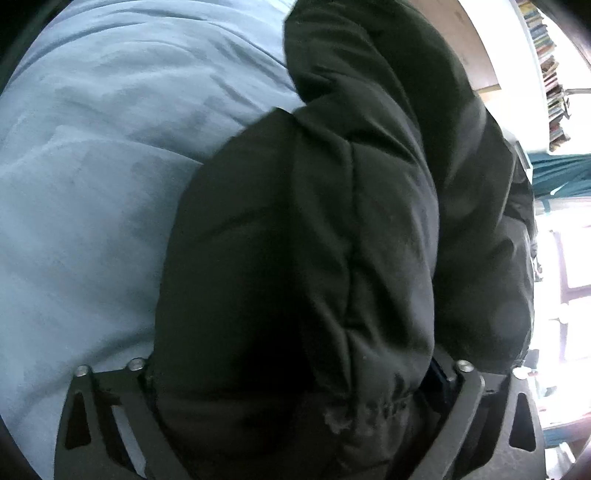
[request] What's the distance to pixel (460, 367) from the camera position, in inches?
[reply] Looks like 2.4 in.
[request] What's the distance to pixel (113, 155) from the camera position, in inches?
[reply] Looks like 2.9 in.
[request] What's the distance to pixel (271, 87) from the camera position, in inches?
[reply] Looks like 5.1 in.
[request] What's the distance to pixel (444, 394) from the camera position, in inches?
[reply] Looks like 2.1 in.
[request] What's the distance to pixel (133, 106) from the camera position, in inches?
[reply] Looks like 2.9 in.
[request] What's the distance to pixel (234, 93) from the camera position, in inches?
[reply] Looks like 4.3 in.
